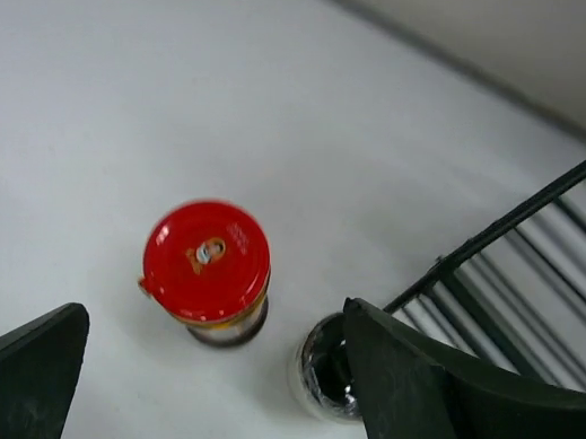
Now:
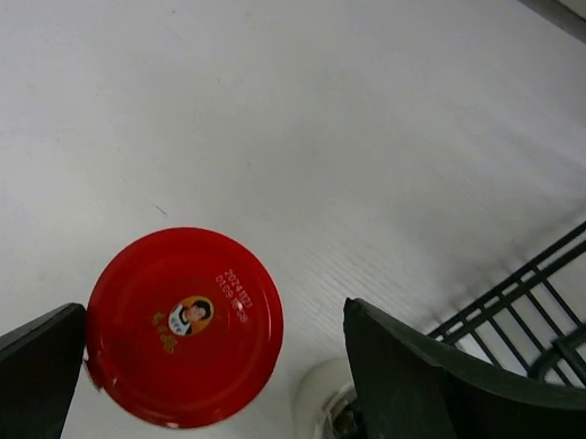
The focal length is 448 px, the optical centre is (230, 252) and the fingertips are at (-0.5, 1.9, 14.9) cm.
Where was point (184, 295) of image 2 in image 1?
[206, 238]
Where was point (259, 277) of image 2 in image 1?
[254, 228]
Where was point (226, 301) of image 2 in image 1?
[233, 241]
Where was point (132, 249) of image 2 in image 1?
[171, 213]
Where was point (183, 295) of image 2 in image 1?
[206, 237]
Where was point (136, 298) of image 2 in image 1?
[175, 241]
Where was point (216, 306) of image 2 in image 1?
[227, 244]
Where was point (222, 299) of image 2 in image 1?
[231, 240]
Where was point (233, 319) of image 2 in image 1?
[237, 252]
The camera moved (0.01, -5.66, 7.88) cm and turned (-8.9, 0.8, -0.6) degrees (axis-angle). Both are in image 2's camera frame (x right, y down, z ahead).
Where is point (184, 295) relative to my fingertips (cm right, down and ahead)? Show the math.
In image 1: (206, 238)
Lens distortion: small
Corrected for the turn = (206, 238) rotated by (8.9, -0.8, 0.6) degrees = (200, 167)
Parallax in y = 167 - 295 = -128 px
Pixels from centre = 167 - 252 = -85 px
Depth = (focal length * move down - pixels from centre * move ahead) / parallax = (448 * (-5.66) - (-85) * 7.88) / (-128) = (-2535.68 - (-669.8)) / (-128) = -1865.88 / (-128) = 14.6 cm
Right of the camera = (x - centre x) * depth / focal length = (184 - 230) * 14.6 / 448 = -1.5 cm
Down from the camera = (y - centre y) * depth / focal length = (295 - 252) * 14.6 / 448 = 1.4 cm
From the fingertips = (right, down, depth) - fingertips = (-1.5, 1.4, 14.6) - (-0.5, 1.9, 14.9) = (-1.0, -0.5, -0.3) cm
Between the fingers? yes
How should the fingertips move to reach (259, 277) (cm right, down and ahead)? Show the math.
In image 1: (254, 228)
Lens distortion: small
Corrected for the turn = (254, 228) rotated by (8.9, -0.8, 0.6) degrees = (249, 157)
Parallax in y = 157 - 277 = -120 px
Pixels from centre = 157 - 252 = -95 px
Depth = (focal length * move down - pixels from centre * move ahead) / parallax = (448 * (-5.66) - (-95) * 7.88) / (-120) = (-2535.68 - (-748.6)) / (-120) = -1787.08 / (-120) = 14.9 cm
Right of the camera = (x - centre x) * depth / focal length = (259 - 230) * 14.9 / 448 = 1.0 cm
Down from the camera = (y - centre y) * depth / focal length = (277 - 252) * 14.9 / 448 = 0.8 cm
From the fingertips = (right, down, depth) - fingertips = (1.0, 0.8, 14.9) - (-0.5, 1.9, 14.9) = (1.5, -1.1, 0.0) cm
Between the fingers? maybe
